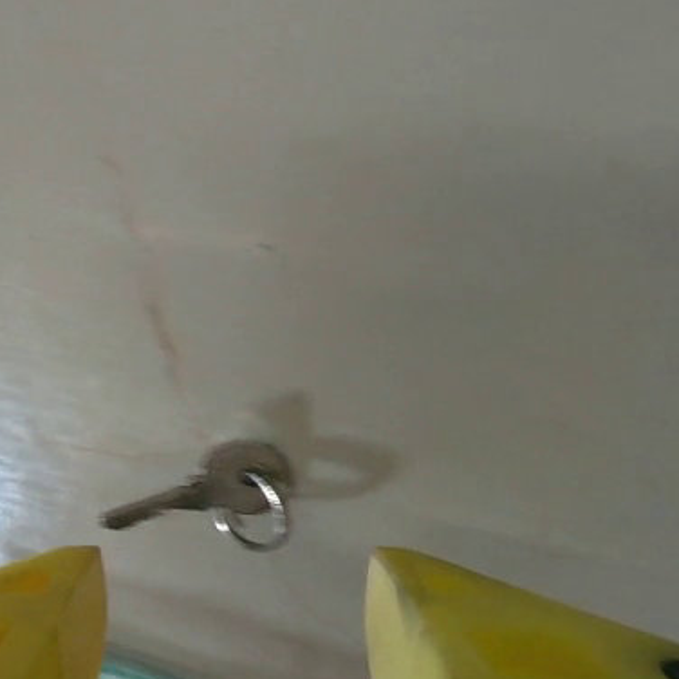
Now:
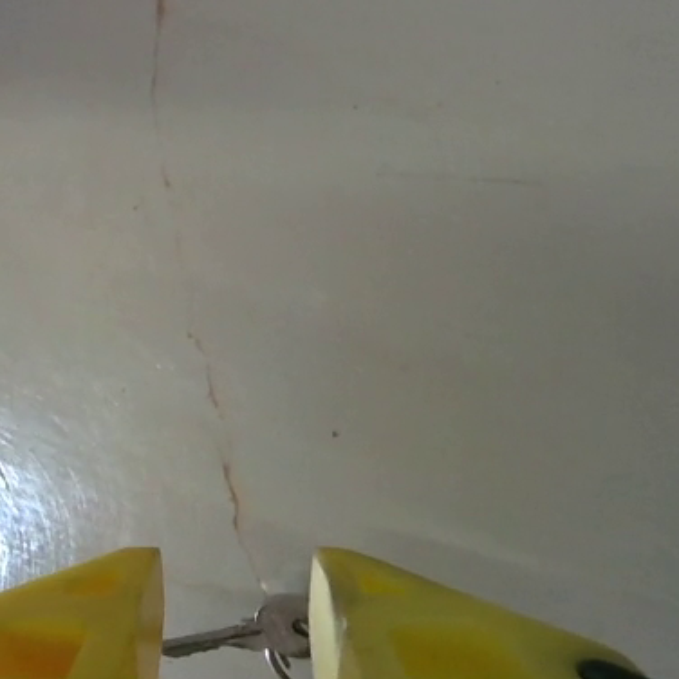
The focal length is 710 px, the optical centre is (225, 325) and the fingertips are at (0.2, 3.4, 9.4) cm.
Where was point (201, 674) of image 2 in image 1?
[144, 547]
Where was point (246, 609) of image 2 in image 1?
[189, 466]
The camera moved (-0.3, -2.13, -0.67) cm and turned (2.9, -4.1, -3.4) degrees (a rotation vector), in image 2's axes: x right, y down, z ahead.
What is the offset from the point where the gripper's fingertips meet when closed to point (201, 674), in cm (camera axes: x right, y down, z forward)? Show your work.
Match in image 1: (144, 547)
Lens distortion: small
Corrected for the turn = (144, 547) rotated by (-2.9, 4.1, 3.4) degrees = (180, 582)
Shift in y = 582 - 674 = -92 px
Pixels from centre = 582 - 325 = 257 px
Depth = (focal length · move down - pixels from centre · move ahead) / shift = (710 · (-2.13) - 257 · (-0.67)) / (-92) = (-1512.3 - (-172.19)) / (-92) = -1340.11 / (-92) = 14.6 cm
Right of the camera = (x - centre x) · depth / focal length = (201 - 225) · 14.6 / 710 = -0.5 cm
Down from the camera = (y - centre y) · depth / focal length = (674 - 325) · 14.6 / 710 = 7.2 cm
Offset = (right, down, depth) - fingertips = (-0.5, 7.2, 14.6) - (0.2, 3.4, 9.4) = (-0.7, 3.8, 5.2) cm
Between the fingers? no
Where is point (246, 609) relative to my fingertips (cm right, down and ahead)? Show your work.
Match in image 1: (189, 466)
Lens distortion: small
Corrected for the turn = (189, 466) rotated by (-2.9, 4.1, 3.4) degrees = (230, 503)
Shift in y = 503 - 609 = -106 px
Pixels from centre = 503 - 325 = 178 px
Depth = (focal length · move down - pixels from centre · move ahead) / shift = (710 · (-2.13) - 178 · (-0.67)) / (-106) = (-1512.3 - (-119.26)) / (-106) = -1393.04 / (-106) = 13.1 cm
Right of the camera = (x - centre x) · depth / focal length = (246 - 225) · 13.1 / 710 = 0.4 cm
Down from the camera = (y - centre y) · depth / focal length = (609 - 325) · 13.1 / 710 = 5.2 cm
Offset = (right, down, depth) - fingertips = (0.4, 5.2, 13.1) - (0.2, 3.4, 9.4) = (0.2, 1.8, 3.7) cm
Between the fingers? no
